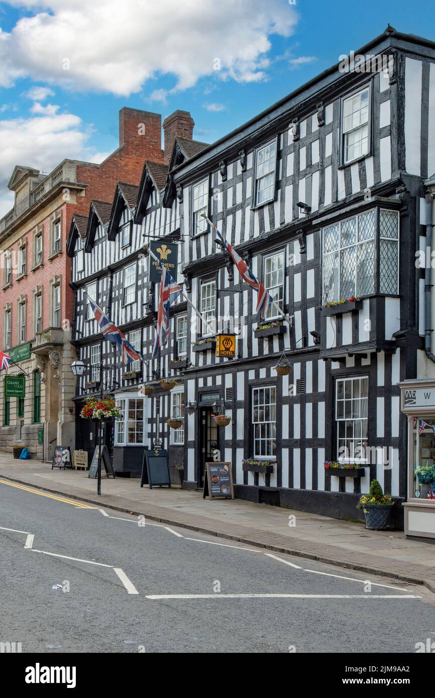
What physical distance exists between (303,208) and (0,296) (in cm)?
3608

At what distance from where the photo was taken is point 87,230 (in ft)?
119

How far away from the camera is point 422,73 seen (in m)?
16.2

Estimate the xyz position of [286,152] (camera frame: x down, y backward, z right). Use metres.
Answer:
(-5.08, -19.73, 1.77)

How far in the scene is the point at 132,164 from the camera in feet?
134

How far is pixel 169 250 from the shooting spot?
25125 mm

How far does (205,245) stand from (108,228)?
11.8 metres

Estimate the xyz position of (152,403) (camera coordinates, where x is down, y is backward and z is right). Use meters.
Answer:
(2.10, -29.42, -2.50)

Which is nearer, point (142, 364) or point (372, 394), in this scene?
point (372, 394)

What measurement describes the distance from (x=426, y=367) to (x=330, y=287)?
2909 mm

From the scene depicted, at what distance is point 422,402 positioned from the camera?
46.9 feet

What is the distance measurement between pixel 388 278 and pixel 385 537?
202 inches

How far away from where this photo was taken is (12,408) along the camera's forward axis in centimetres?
4638

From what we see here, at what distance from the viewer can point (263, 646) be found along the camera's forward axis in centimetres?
670

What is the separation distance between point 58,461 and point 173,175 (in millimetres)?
14107

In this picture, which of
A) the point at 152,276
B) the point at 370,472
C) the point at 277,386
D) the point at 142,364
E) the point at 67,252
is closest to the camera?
the point at 370,472

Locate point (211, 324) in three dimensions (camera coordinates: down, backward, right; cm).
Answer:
(-74, -2289, -19)

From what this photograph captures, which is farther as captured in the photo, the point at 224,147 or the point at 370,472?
the point at 224,147

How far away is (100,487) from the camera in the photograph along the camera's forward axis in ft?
74.2

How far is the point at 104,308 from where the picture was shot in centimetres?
3459

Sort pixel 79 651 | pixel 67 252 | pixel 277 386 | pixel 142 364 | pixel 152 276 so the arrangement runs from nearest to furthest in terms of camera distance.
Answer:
pixel 79 651 → pixel 277 386 → pixel 152 276 → pixel 142 364 → pixel 67 252

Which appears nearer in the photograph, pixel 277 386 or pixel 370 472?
pixel 370 472

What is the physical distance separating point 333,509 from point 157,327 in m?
9.15
